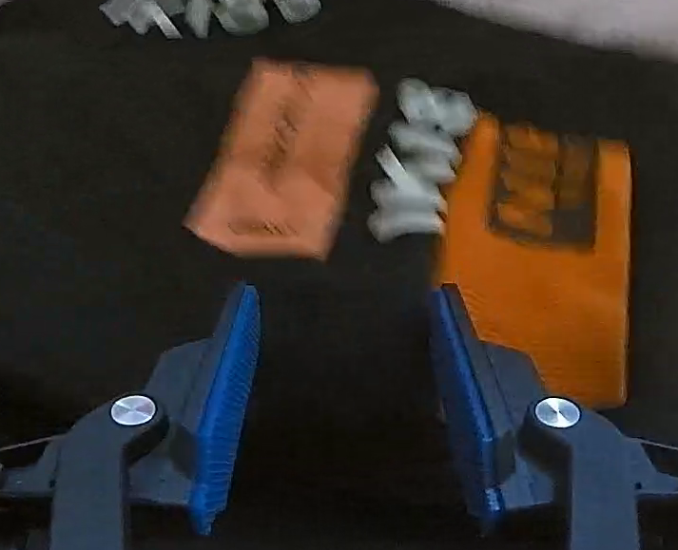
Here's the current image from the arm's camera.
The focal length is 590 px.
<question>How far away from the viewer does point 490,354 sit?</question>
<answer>10.2 cm</answer>
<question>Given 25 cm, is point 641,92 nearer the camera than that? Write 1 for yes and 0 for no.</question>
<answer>1</answer>
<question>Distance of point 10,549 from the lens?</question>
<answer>6.7 cm</answer>
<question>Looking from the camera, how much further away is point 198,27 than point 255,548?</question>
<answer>8.9 cm</answer>
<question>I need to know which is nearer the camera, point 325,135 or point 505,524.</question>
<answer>Point 505,524</answer>
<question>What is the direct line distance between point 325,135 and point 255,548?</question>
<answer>11.8 cm</answer>
